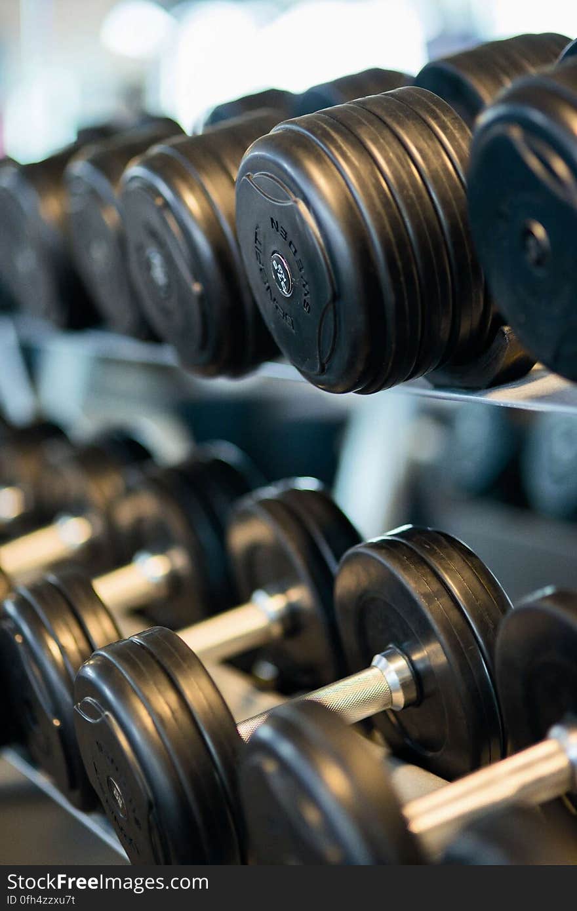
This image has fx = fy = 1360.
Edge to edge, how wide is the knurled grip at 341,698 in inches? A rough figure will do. approximately 1 inch
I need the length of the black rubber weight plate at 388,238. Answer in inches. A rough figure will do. approximately 7 inches
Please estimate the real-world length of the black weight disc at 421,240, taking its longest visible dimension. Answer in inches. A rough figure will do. approximately 7 inches
